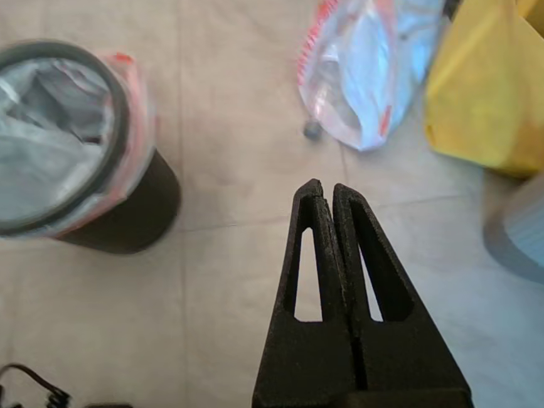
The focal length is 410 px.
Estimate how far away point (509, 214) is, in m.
0.574
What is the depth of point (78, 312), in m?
0.686
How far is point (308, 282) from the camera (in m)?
0.676
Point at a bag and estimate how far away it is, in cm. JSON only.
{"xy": [371, 42], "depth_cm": 56.2}
